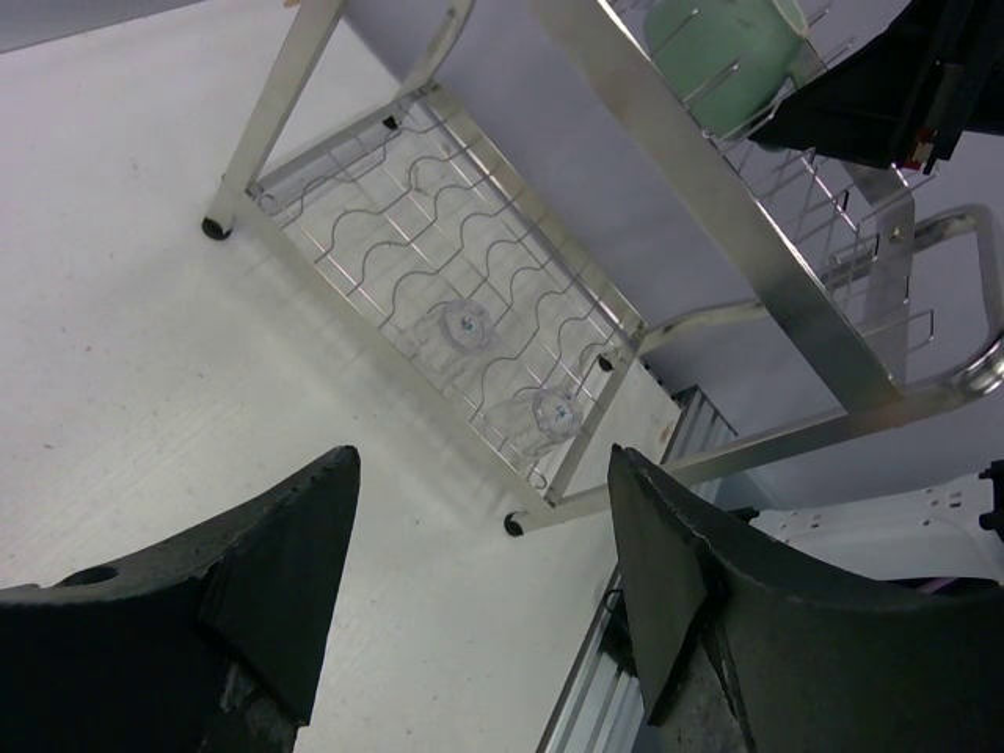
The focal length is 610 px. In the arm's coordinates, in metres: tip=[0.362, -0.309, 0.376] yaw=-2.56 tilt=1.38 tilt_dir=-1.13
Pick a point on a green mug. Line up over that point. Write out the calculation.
Green mug: pixel (695, 38)
Where the gripper would land: (184, 628)
Offset right in the picture ≈ 0.132 m
Offset up in the picture ≈ 0.286 m
Picture right, in the arm's axes = (cos(yaw), sin(yaw)) = (cos(-2.56), sin(-2.56)) = (-0.836, -0.549)
Picture up, in the arm's axes = (-sin(yaw), cos(yaw)) = (0.549, -0.836)
Move = offset right * picture right + offset up * picture up = 0.132 * (-0.836, -0.549) + 0.286 * (0.549, -0.836) = (0.047, -0.312) m
Goal = tip + move = (0.362, -0.309) + (0.047, -0.312) = (0.409, -0.621) m
Length of the move = sqrt(0.047^2 + (-0.312)^2) = 0.316 m
Lined up to begin with (within 0.02 m)? 0.316 >= 0.02, so no
